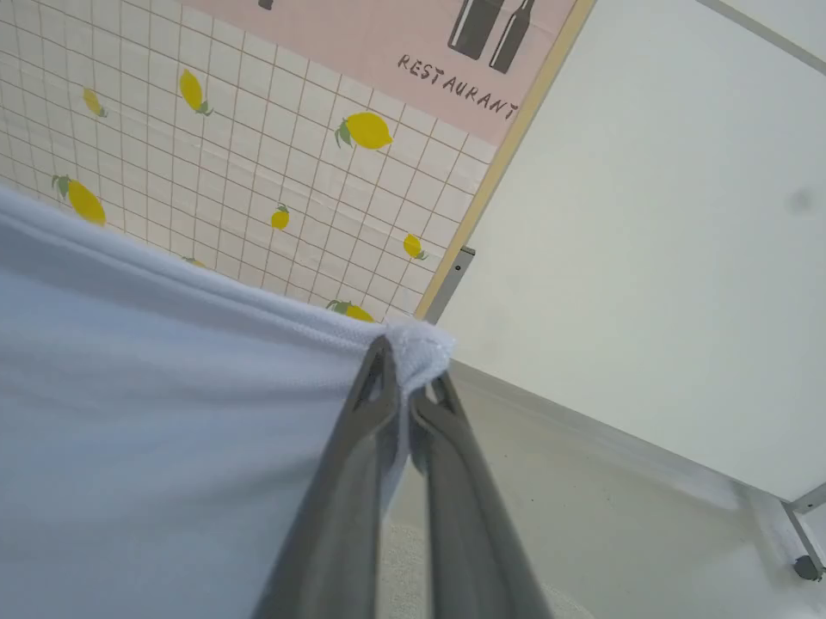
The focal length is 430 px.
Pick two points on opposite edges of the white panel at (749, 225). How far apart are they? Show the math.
Actual size ≈ 85.1 cm
Opposite edges: (655, 445), (816, 69)
Apparent size = sqrt((816 - 655)^2 + (445 - 69)^2) = 409 px
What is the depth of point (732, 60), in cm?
63.1
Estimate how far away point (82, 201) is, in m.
0.821
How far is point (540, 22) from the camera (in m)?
0.520
